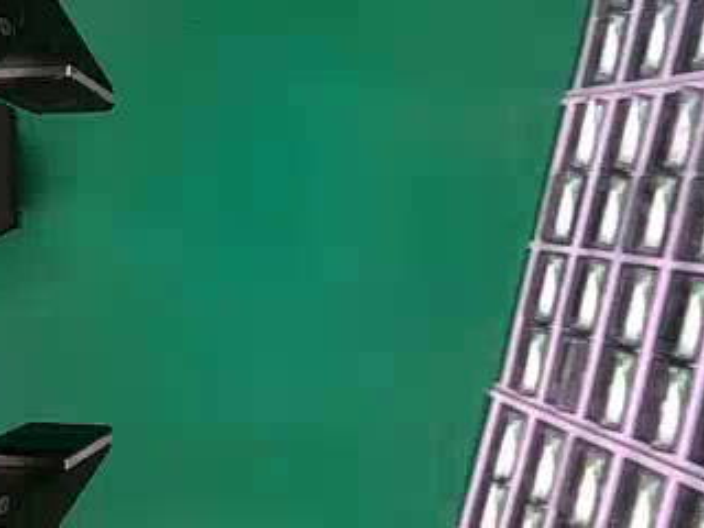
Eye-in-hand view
Find the depth of the spot at (x=403, y=130).
[a] 8.8 inches
[b] 16.7 inches
[c] 59.7 inches
[d] 31.6 inches
=> b
Find the depth of the spot at (x=282, y=148).
[a] 7.4 inches
[b] 14.7 inches
=> b
Find the depth of the spot at (x=441, y=89).
[a] 4.8 inches
[b] 9.1 inches
[c] 17.2 inches
[d] 32.6 inches
=> c
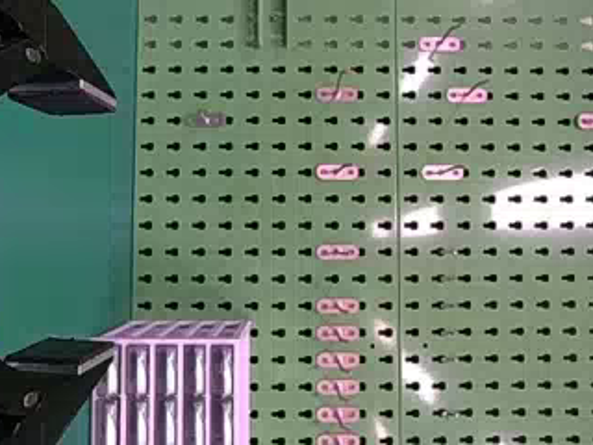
Find the depth of the spot at (x=375, y=119).
[a] 75.5 inches
[b] 47.6 inches
[c] 30.0 inches
[d] 119.7 inches
=> c
Find the depth of the spot at (x=215, y=138).
[a] 29.7 inches
[b] 8.8 inches
[c] 19.8 inches
[d] 13.2 inches
=> a
Find the depth of the spot at (x=262, y=19).
[a] 44.3 inches
[b] 66.2 inches
[c] 29.6 inches
=> c
